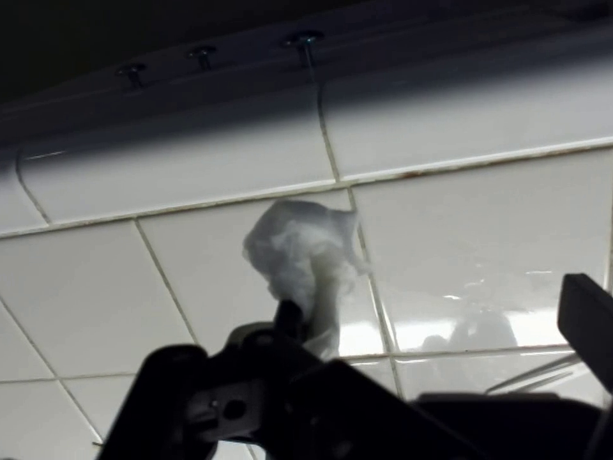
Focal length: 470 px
Input: Is the surface at 115,374 at a shallower depth than the surface at 92,204?
Output: No
Input: I'd like to know the distance between the surface at 115,374 and the surface at 592,308.
Output: 28.5 centimetres
Input: Tell me how far into the scene the surface at 74,232 sits, measured from the camera.
Output: 25.8 centimetres
Input: The surface at 98,34 is further than the surface at 50,226 by how much?
Output: 73.7 centimetres
